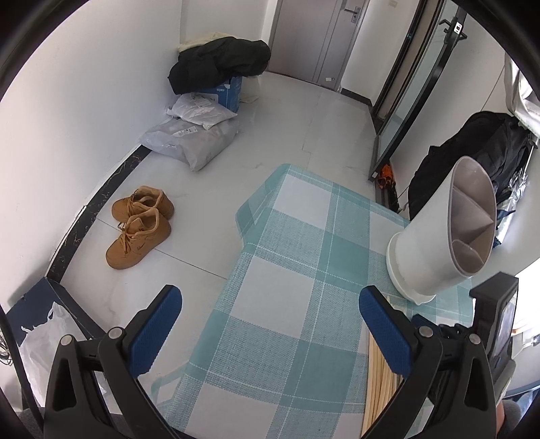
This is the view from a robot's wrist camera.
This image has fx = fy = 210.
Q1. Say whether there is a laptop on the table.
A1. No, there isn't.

Q2. Find the depth of the teal checked tablecloth at (x=287, y=270). [millimeters] Roughly is fine. Number only.
A2. 226

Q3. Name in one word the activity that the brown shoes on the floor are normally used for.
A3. Walking

Q4. How much larger is the depth of the blue box at (x=231, y=94) than that of the white utensil holder at (x=432, y=236) (millimeters)? Roughly is fine. Number only.
A4. 748

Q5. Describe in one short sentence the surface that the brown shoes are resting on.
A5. The shoes are on a pale, smooth tiled floor.

